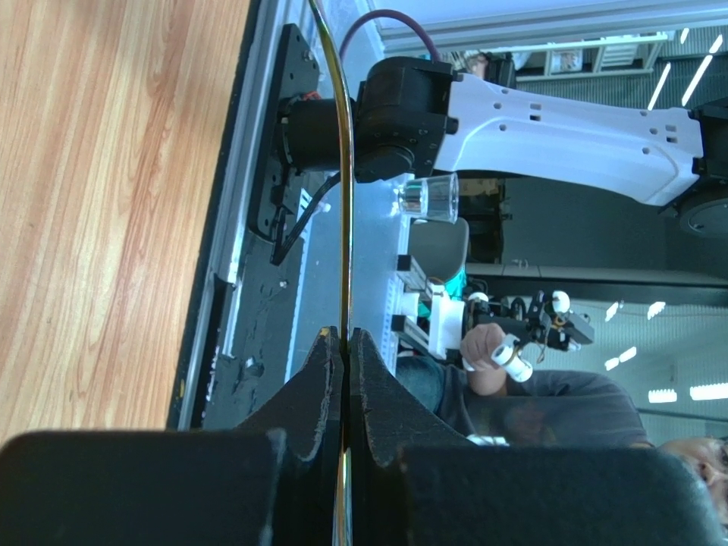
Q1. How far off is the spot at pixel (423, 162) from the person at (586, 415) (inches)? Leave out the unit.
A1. 35.4

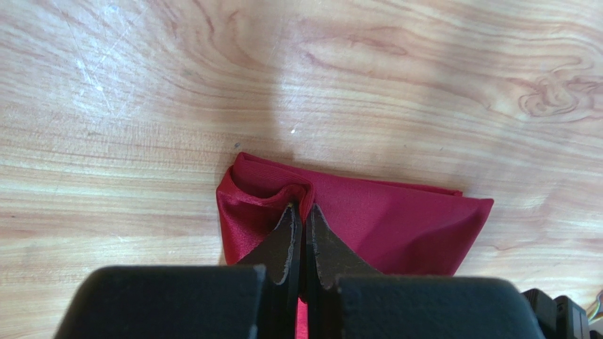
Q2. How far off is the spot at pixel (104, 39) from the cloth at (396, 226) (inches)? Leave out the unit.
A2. 6.6

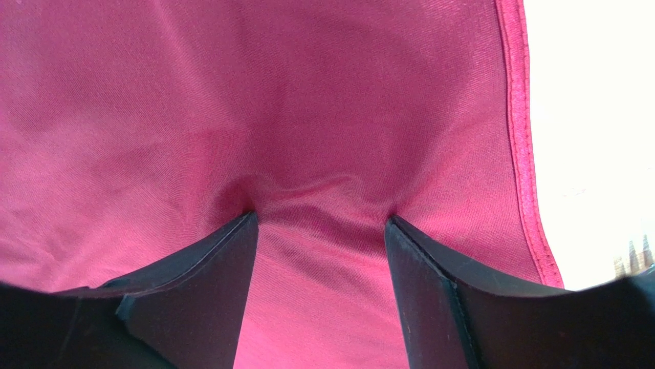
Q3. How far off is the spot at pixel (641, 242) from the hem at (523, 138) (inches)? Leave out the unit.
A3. 3.4

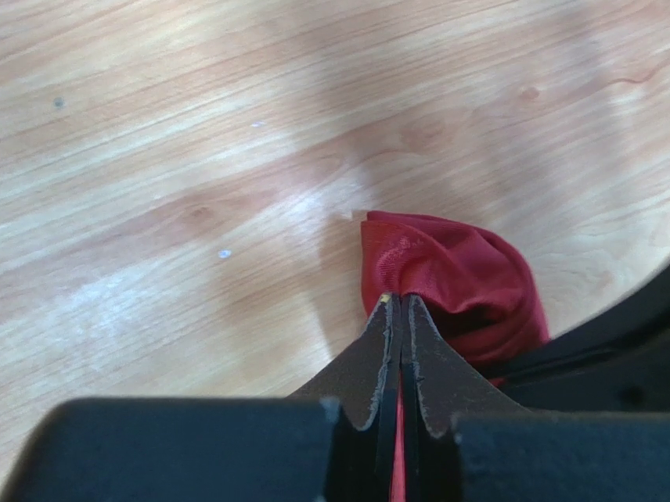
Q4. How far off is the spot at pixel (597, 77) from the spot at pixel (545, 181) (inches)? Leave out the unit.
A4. 2.0

